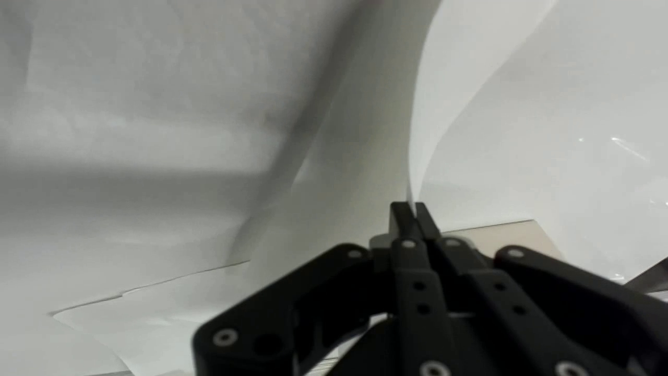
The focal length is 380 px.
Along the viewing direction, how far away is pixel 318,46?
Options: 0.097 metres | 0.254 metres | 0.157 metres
0.157 metres
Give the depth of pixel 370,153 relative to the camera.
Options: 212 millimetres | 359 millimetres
212 millimetres
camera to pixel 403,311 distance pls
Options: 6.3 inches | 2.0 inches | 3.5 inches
3.5 inches
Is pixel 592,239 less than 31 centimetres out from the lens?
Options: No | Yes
No
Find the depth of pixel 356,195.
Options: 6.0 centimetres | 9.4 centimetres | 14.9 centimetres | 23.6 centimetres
23.6 centimetres
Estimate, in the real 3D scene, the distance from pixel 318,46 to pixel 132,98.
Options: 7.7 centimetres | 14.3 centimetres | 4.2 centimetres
7.7 centimetres
